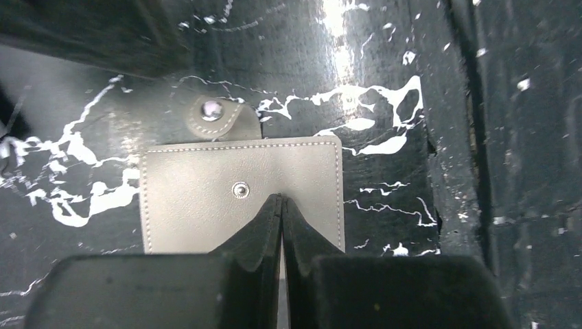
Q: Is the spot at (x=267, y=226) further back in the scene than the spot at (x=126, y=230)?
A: no
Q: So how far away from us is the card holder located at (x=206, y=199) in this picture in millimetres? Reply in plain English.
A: The camera is 166 mm from the card holder located at (x=206, y=199).
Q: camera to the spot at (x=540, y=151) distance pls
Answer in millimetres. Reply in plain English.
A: 168 mm from the camera.
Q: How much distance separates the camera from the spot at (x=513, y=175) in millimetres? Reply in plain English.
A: The depth is 170 mm.
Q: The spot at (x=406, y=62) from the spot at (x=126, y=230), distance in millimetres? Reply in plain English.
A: Looks like 182 mm.
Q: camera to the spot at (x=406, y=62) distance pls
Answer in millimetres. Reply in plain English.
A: Depth: 157 mm.
